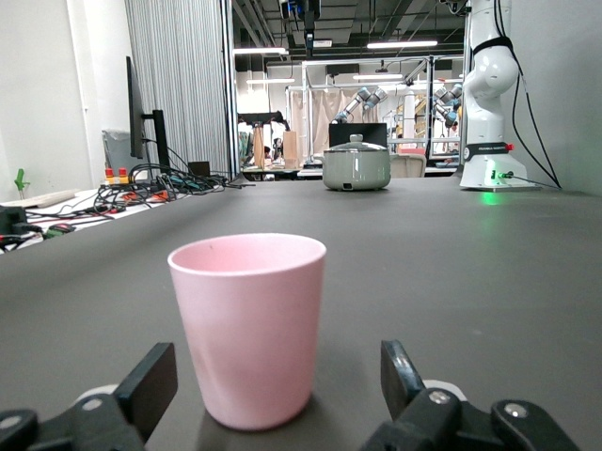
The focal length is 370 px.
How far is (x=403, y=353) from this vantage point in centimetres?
13.9

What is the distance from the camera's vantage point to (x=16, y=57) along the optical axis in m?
2.453

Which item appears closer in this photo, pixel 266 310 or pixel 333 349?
pixel 266 310

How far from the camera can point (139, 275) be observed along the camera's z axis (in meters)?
0.413

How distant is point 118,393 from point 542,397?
0.654ft

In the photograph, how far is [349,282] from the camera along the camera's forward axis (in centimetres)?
37.0

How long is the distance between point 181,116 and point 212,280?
3173 millimetres

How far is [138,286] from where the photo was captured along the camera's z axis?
37.7 cm

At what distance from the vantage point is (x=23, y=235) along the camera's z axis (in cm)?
63.6

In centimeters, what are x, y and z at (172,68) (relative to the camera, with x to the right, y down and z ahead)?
(-107.1, -131.4, 294.7)

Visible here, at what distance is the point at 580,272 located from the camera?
374 millimetres

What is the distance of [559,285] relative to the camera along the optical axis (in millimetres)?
341

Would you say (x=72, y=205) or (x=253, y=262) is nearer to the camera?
(x=253, y=262)

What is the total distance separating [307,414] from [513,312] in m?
0.198

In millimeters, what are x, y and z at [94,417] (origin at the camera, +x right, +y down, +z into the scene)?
(-58, 52, 100)

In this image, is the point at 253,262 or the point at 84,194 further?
the point at 84,194

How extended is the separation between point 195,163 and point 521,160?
1365mm

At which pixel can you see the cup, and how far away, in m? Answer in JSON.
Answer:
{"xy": [247, 325], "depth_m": 0.152}
